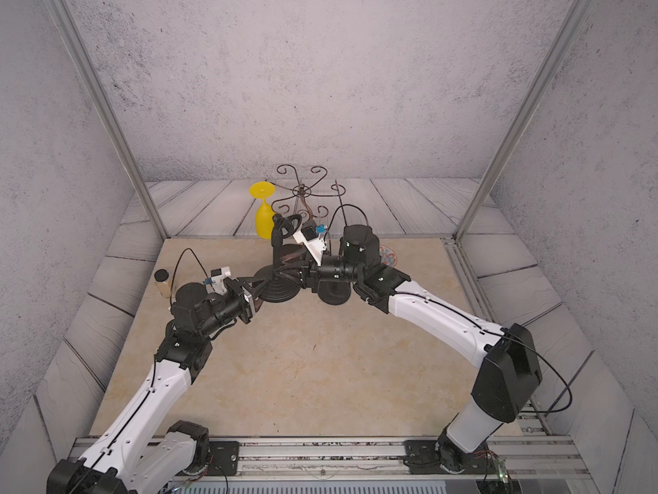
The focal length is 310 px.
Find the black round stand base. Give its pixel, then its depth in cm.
(337, 292), 106.4 cm
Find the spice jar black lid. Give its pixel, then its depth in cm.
(161, 275), 99.2 cm
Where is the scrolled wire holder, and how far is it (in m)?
(305, 192), 0.921 m
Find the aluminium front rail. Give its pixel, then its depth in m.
(216, 460), 0.739 m
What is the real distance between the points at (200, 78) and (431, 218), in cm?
93.7
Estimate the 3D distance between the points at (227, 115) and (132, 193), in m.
0.431
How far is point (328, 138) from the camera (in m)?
0.975
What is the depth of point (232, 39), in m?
0.774
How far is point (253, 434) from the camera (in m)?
0.785
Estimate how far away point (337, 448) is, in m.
0.765
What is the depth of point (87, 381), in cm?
81.6
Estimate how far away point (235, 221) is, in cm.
121.8
